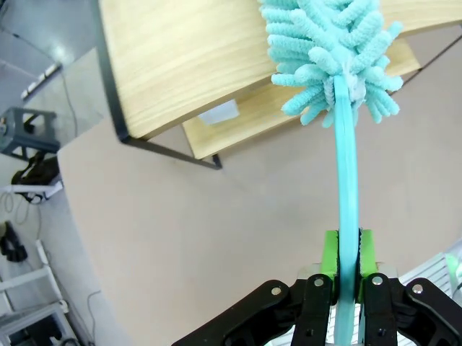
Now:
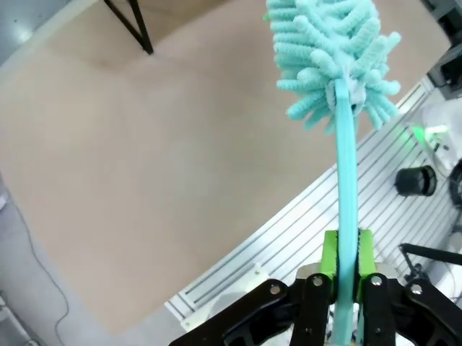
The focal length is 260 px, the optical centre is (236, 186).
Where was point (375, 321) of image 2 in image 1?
on the gripper
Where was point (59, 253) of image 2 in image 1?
[112, 299]
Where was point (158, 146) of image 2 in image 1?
[208, 255]
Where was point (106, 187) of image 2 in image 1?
[160, 271]
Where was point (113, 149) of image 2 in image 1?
[171, 244]
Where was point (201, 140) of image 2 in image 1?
[246, 261]
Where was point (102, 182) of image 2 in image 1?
[157, 266]
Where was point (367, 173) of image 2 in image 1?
hidden
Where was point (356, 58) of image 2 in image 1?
moved
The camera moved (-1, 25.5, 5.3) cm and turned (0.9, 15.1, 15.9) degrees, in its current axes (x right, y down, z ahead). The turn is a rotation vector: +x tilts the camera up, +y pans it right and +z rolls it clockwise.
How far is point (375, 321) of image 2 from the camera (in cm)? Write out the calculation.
Same point in image 1: it moves with the camera, so can't triangulate
Depth ≈ 7.4 cm
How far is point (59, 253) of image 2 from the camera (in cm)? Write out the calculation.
Same point in image 1: (112, 299)
Lens distortion: too large to triangulate
Depth ≈ 41.1 cm
